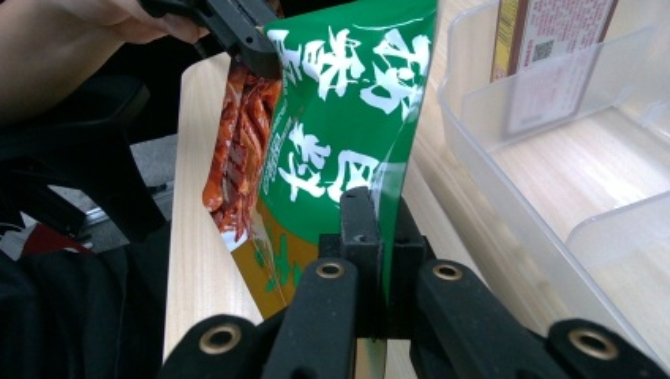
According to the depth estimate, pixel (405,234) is 8.0 cm from the camera.
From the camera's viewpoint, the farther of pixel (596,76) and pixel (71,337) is pixel (71,337).
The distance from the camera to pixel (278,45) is 12.8 cm.
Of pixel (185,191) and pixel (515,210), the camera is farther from pixel (185,191).
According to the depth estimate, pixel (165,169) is 141.5 cm from the camera.
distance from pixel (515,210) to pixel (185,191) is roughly 27.0 cm
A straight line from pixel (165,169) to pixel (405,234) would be 151.8 cm long.
